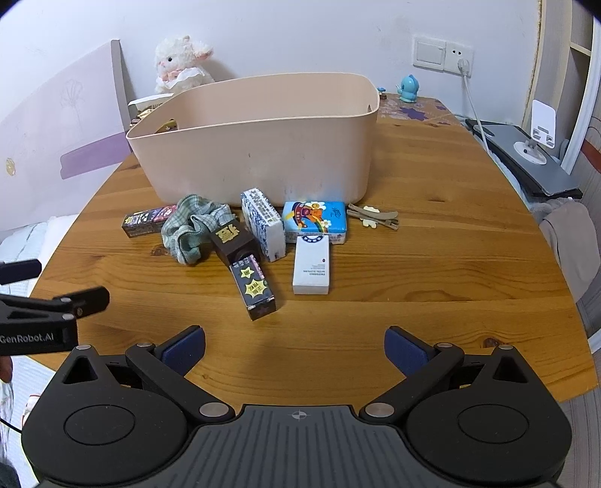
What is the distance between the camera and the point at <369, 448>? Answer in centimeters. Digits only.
4.5

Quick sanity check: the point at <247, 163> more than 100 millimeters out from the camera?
yes

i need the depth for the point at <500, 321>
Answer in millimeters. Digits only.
209

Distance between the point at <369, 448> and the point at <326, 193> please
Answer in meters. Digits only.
0.277

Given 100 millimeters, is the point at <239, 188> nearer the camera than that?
no

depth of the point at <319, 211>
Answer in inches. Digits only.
11.4

